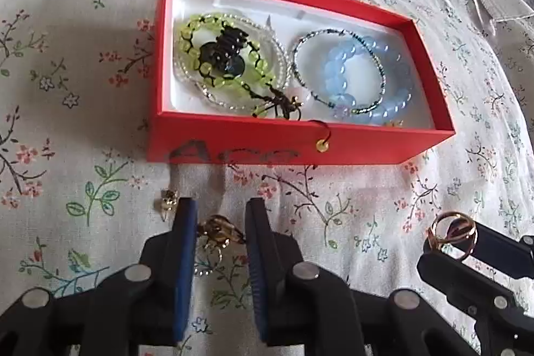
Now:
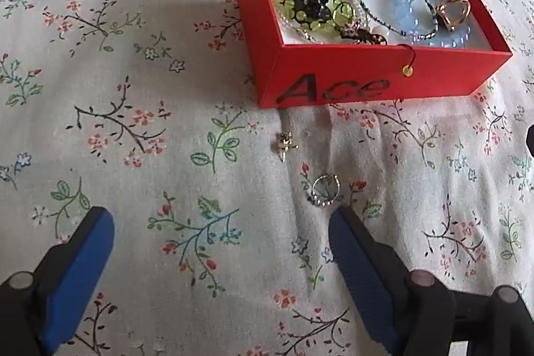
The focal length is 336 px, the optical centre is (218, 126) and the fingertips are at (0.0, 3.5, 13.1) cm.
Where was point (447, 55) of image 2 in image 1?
[370, 133]
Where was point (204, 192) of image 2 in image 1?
[75, 245]
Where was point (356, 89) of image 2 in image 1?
[259, 155]
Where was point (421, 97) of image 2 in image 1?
[339, 164]
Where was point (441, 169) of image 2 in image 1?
[344, 249]
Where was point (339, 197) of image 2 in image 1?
[220, 268]
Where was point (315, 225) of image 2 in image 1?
[190, 293]
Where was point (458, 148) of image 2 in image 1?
[370, 227]
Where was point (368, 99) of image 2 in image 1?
[274, 163]
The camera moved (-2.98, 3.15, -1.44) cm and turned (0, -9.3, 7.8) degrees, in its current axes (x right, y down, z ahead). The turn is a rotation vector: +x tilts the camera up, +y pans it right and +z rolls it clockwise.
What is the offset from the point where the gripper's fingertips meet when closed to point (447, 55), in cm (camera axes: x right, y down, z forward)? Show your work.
In image 1: (370, 133)
Lens distortion: too large to triangulate
Depth by eye ≈ 15.4 cm
Right of the camera ≈ 12.9 cm
Down from the camera ≈ -4.0 cm
Offset = (right, down, depth) − fingertips = (12.9, -4.0, 15.4) − (0.0, 3.5, 13.1) = (12.9, -7.5, 2.3) cm
Is that point where the fingertips would close? no
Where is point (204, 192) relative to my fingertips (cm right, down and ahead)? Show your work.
In image 1: (75, 245)
Lens distortion: too large to triangulate
Depth by eye ≈ 17.0 cm
Right of the camera = (x − centre x) × depth ÷ focal length = (204 − 218) × 17.0 ÷ 336 = -0.7 cm
Down from the camera = (y − centre y) × depth ÷ focal length = (192 − 126) × 17.0 ÷ 336 = 3.3 cm
Offset = (right, down, depth) − fingertips = (-0.7, 3.3, 17.0) − (0.0, 3.5, 13.1) = (-0.7, -0.2, 3.9) cm
Is that point where the fingertips would close? no
